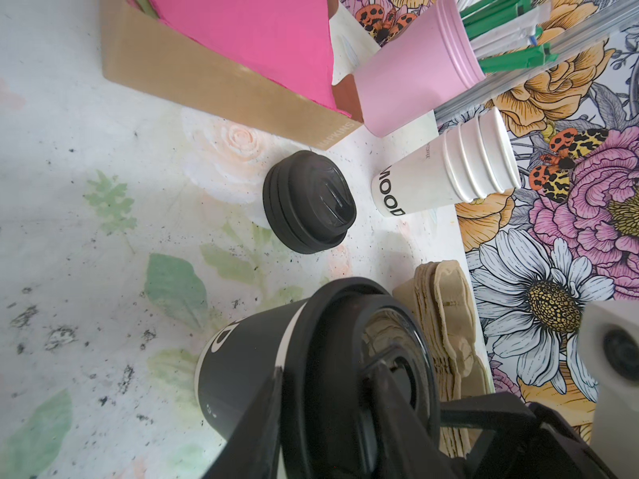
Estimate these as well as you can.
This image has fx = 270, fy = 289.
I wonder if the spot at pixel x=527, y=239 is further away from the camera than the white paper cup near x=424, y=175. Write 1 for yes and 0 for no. 1
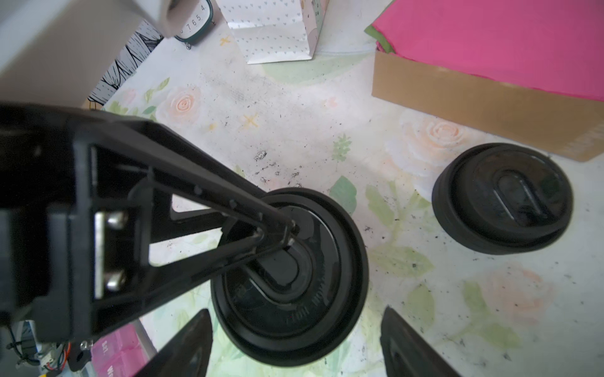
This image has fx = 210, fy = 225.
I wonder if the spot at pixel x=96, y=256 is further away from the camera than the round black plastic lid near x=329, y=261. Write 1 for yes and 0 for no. 0
